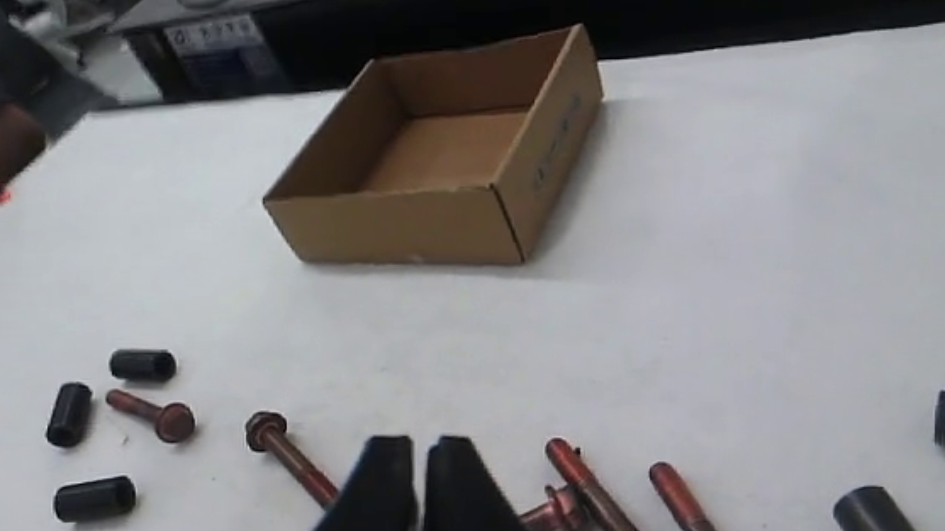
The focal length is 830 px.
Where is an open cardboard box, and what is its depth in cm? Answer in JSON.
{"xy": [445, 146], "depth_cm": 53.2}
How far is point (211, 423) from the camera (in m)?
0.421
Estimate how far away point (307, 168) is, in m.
0.494
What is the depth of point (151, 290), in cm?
53.9
